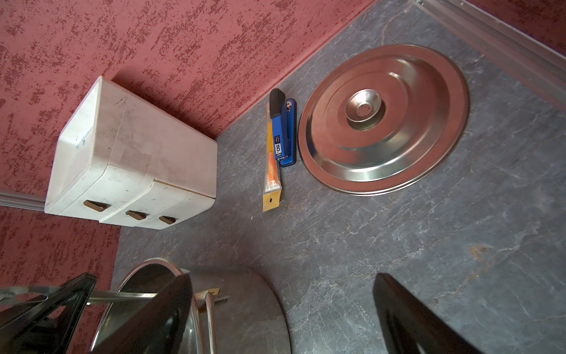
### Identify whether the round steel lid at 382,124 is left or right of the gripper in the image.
right

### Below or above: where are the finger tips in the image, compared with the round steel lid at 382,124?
below

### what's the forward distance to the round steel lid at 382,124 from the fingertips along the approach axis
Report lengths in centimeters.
24.8 centimeters

